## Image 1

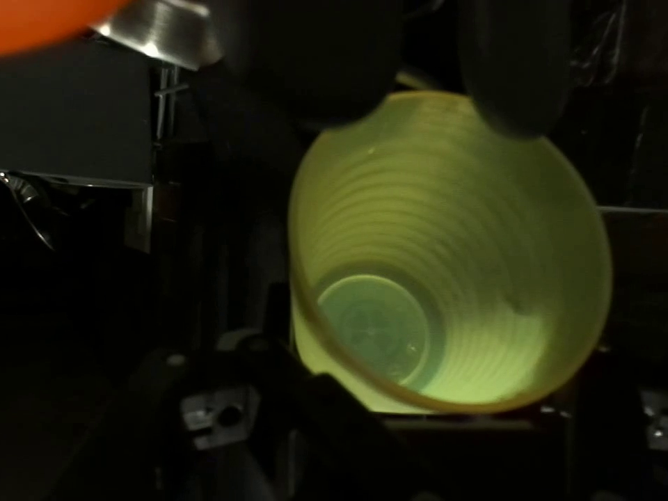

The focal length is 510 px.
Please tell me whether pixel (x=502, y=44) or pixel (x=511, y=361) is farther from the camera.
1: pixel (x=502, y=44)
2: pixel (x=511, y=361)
2

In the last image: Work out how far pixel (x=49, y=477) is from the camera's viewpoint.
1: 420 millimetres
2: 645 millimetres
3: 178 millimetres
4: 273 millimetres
2

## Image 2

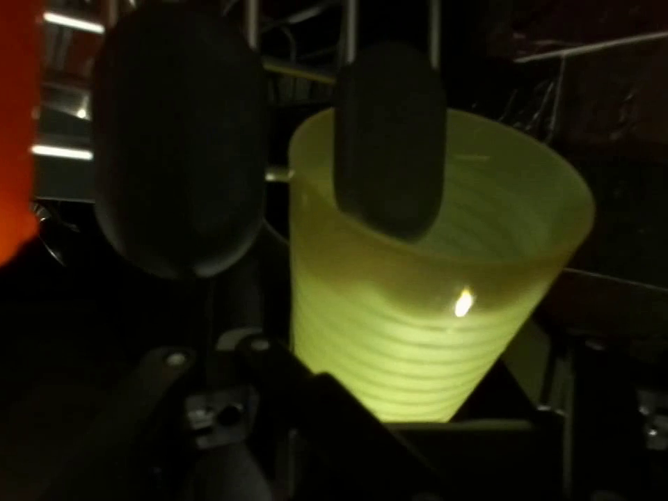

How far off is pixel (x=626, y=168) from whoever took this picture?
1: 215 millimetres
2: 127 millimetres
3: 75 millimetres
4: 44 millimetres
1

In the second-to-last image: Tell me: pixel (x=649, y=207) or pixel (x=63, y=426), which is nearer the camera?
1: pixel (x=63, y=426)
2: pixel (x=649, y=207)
2

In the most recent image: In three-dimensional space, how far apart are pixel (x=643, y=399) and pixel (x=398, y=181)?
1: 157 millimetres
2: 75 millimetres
2

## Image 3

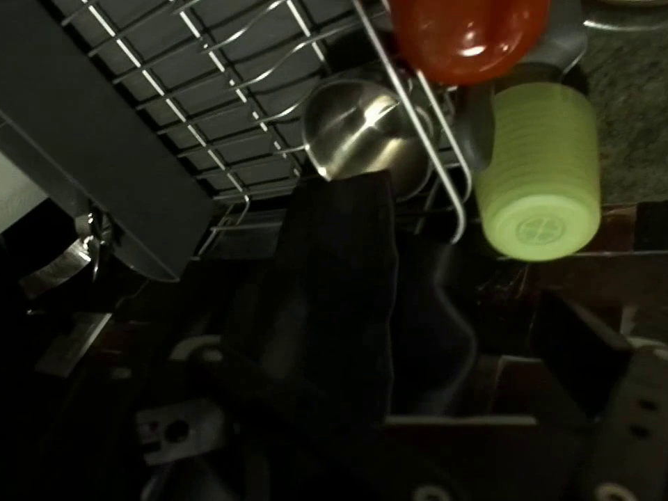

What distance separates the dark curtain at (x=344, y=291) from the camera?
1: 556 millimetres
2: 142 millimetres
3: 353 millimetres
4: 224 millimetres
3

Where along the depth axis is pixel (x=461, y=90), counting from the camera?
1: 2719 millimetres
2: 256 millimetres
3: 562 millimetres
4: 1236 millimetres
2

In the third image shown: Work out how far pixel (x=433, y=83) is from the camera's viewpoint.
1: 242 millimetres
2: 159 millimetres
1

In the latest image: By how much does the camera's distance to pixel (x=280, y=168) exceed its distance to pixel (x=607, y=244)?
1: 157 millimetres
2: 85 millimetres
2

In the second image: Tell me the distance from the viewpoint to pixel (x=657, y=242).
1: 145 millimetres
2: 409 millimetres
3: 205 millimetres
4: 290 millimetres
3

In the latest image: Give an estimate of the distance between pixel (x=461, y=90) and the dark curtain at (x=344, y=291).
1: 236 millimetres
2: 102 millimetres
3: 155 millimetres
3

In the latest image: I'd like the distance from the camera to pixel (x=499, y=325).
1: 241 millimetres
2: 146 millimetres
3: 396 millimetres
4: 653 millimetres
3

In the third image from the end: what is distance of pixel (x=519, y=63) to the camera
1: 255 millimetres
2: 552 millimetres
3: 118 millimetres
3

